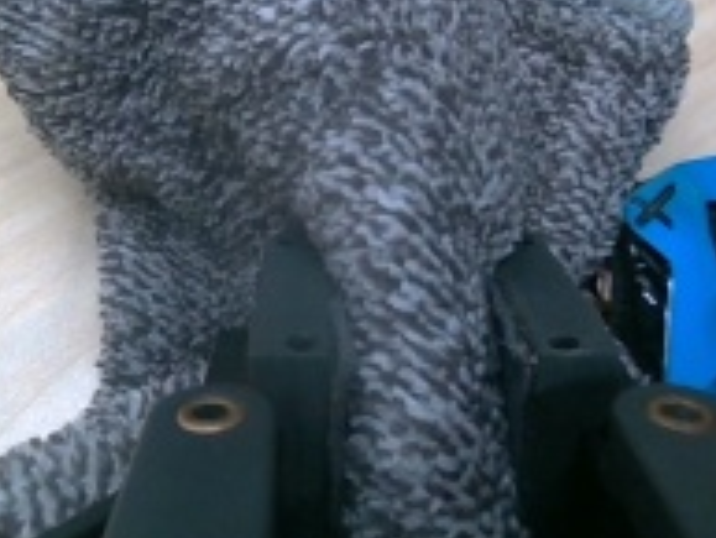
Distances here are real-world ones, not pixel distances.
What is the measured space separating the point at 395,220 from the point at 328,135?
0.48 inches

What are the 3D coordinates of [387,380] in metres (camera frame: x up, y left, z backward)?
(-0.010, -0.003, -0.076)

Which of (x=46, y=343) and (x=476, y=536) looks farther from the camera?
(x=46, y=343)

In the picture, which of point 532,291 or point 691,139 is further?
point 691,139

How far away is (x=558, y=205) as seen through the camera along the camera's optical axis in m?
0.100

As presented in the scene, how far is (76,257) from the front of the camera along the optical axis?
0.418 ft

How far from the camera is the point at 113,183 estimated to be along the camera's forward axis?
0.325 feet

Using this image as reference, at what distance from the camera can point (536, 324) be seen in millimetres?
77

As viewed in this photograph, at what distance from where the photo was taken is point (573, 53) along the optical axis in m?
0.103

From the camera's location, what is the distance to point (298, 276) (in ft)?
0.278

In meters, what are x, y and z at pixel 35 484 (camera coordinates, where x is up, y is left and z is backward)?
(-0.022, 0.033, -0.082)

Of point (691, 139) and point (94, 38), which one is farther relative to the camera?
point (691, 139)

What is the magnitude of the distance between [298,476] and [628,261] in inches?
2.11

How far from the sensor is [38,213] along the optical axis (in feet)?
0.425

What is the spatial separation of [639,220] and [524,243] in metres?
0.020

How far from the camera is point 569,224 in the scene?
10.0cm

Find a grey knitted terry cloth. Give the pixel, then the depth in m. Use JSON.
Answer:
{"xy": [317, 142], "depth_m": 0.085}
